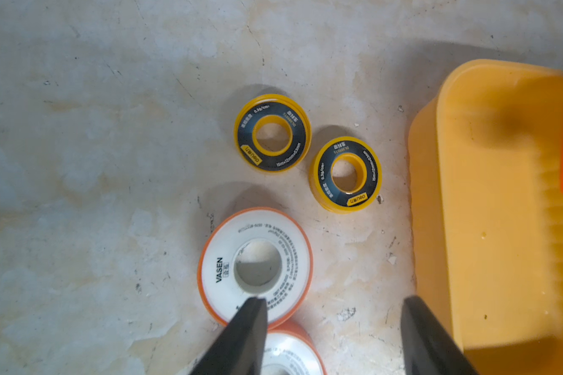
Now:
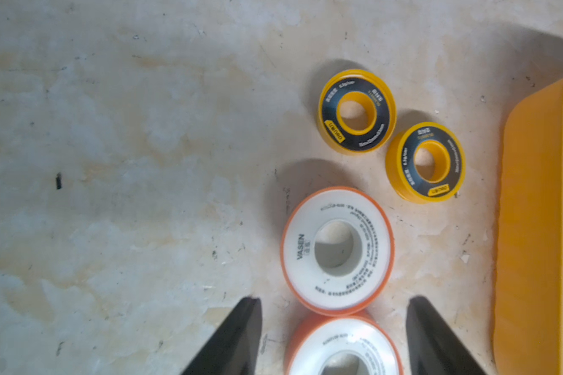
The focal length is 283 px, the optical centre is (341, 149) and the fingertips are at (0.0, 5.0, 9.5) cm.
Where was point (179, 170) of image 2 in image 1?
[98, 208]
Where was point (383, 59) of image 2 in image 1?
[301, 80]
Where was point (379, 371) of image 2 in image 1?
out of view
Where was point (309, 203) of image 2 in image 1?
[226, 226]
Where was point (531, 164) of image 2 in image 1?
[431, 167]
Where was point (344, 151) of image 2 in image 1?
[265, 172]
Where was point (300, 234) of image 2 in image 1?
[218, 257]
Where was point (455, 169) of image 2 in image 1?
[372, 177]
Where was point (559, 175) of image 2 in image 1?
[439, 179]
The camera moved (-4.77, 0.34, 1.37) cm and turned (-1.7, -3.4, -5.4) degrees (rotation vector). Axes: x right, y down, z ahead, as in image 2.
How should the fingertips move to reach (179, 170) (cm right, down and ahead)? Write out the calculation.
Match in image 1: (98, 208)
Lens distortion: small
Corrected for the turn = (98, 208) rotated by (1.7, 3.4, 5.4) degrees = (123, 176)
Shift in x = 123 − 179 = -56 px
Pixels from centre = 123 − 341 = -218 px
Depth = (focal length × move right − pixels from centre × move ahead) ÷ shift = (283 × (-4.77) − (-218) × 1.37) ÷ (-56) = (-1349.91 − (-298.66)) ÷ (-56) = -1051.25 ÷ (-56) = 18.8 cm
Right of the camera = (x − centre x) × depth ÷ focal length = (179 − 341) × 18.8 ÷ 283 = -10.8 cm
Down from the camera = (y − centre y) × depth ÷ focal length = (170 − 149) × 18.8 ÷ 283 = 1.4 cm
From the fingertips = (right, down, depth) − fingertips = (-10.8, 1.4, 18.8) − (0.0, 5.0, 9.5) = (-10.8, -3.6, 9.3) cm
Would the fingertips close on that exact spot? no
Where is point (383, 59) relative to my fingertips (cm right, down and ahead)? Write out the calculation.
Match in image 1: (301, 80)
Lens distortion: small
Corrected for the turn = (301, 80) rotated by (1.7, 3.4, 5.4) degrees = (325, 69)
Shift in x = 325 − 383 = -58 px
Pixels from centre = 325 − 341 = -16 px
Depth = (focal length × move right − pixels from centre × move ahead) ÷ shift = (283 × (-4.77) − (-16) × 1.37) ÷ (-58) = (-1349.91 − (-21.92)) ÷ (-58) = -1327.99 ÷ (-58) = 22.9 cm
Right of the camera ≈ 3.4 cm
Down from the camera ≈ -6.8 cm
From the fingertips = (right, down, depth) − fingertips = (3.4, -6.8, 22.9) − (0.0, 5.0, 9.5) = (3.4, -11.8, 13.4) cm
Would the fingertips close on that exact spot? no
